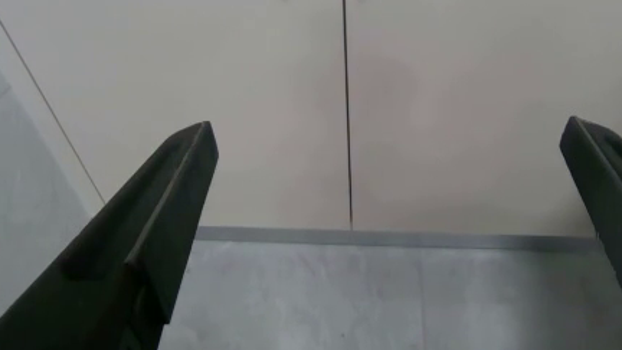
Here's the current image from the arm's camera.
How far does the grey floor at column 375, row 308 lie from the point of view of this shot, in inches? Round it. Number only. 33
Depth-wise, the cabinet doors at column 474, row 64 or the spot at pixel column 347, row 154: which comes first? cabinet doors at column 474, row 64
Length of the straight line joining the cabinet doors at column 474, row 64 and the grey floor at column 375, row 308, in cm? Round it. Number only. 48
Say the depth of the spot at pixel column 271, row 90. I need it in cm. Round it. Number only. 62
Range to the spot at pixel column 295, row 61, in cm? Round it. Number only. 58
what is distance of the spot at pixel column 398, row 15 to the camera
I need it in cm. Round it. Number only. 52
